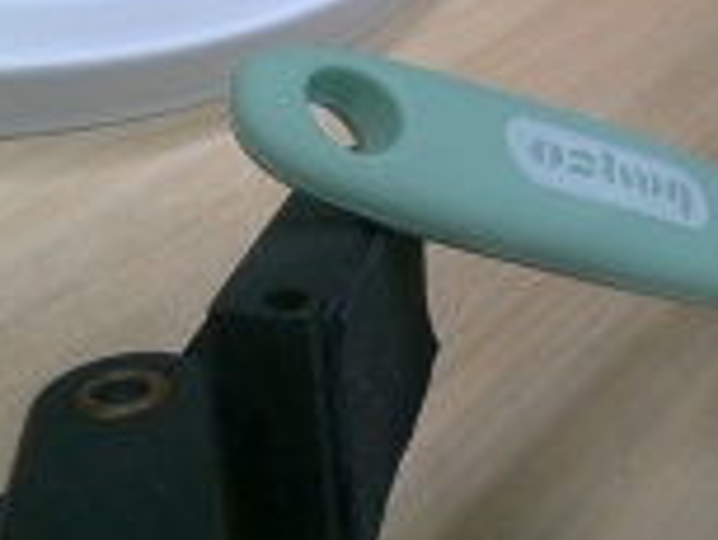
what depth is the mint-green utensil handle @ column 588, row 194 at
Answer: About 9.0 cm.
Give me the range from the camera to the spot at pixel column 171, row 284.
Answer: 13.8 cm, roughly.
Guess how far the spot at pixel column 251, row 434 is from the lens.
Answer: Maybe 7.8 cm.
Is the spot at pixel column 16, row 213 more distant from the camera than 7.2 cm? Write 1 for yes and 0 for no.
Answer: 1
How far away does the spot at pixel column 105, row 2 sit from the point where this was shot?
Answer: Depth: 14.6 cm.
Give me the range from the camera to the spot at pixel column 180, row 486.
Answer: Its depth is about 6.6 cm.
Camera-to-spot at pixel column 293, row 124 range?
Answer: Approximately 8.6 cm.
